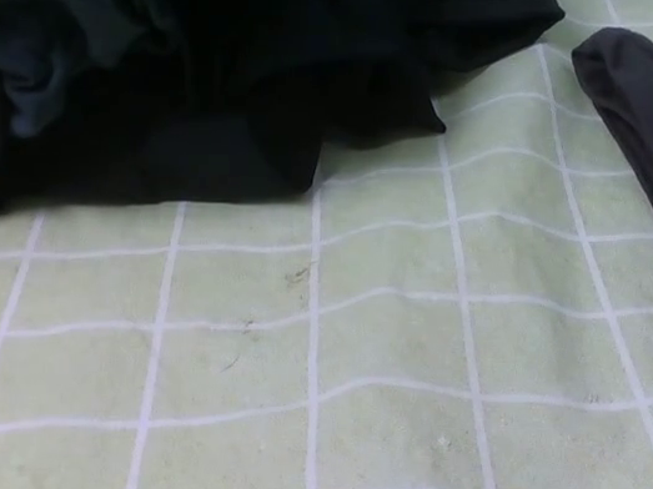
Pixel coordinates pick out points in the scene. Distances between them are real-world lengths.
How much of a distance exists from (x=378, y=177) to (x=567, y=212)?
7.0 cm

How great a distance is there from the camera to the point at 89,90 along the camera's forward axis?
1.264ft

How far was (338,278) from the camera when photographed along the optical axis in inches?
14.48

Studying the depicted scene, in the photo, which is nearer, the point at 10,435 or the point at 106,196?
the point at 10,435

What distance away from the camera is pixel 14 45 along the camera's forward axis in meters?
0.358

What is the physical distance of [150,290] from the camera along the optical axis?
368 millimetres

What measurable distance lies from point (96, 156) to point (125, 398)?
104mm

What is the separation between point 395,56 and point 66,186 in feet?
0.410

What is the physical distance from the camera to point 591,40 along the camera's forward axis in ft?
1.492

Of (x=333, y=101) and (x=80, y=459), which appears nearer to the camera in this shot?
(x=80, y=459)

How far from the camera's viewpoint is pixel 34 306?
1.194 feet

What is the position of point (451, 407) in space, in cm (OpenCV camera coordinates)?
(3.5, 4.6, 31.9)

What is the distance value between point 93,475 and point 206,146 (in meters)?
0.130

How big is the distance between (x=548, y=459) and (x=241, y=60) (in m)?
0.165

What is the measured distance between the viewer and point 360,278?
1.205ft

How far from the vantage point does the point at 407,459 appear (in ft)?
0.999

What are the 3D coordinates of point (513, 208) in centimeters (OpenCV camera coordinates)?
(6.6, -1.3, 39.3)

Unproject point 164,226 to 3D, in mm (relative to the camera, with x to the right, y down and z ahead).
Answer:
(-56, -6, 396)

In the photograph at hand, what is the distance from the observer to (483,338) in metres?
0.341

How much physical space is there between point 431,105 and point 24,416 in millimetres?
198
